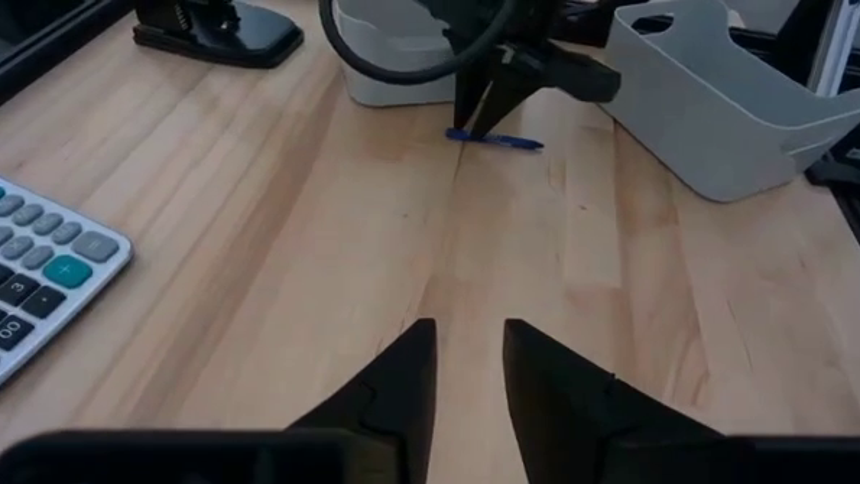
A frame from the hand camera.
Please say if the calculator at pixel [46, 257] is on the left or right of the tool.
Going by the photo, left.

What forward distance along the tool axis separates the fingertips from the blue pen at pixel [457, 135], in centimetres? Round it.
Approx. 34 centimetres.

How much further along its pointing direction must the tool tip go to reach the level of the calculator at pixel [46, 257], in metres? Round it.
About 0.17 metres.

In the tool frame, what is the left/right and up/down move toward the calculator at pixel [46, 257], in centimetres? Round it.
Move 25 centimetres left and 4 centimetres down.

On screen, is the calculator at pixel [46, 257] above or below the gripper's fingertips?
The calculator at pixel [46, 257] appears above the gripper's fingertips in the 2D image.

